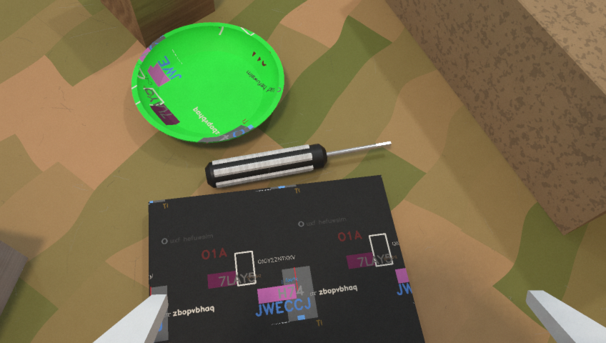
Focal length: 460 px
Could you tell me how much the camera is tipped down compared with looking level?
62°
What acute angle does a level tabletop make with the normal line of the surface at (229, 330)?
90°
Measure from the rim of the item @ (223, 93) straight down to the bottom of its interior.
1.3 cm
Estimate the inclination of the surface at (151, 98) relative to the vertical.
48°
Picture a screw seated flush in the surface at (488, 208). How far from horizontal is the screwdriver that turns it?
90°
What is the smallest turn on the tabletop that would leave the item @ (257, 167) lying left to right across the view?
13°
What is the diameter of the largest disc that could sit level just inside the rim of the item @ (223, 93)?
9.1 cm
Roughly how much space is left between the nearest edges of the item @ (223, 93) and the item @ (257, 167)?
1.1 cm
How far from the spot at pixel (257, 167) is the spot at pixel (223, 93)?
6.9 cm
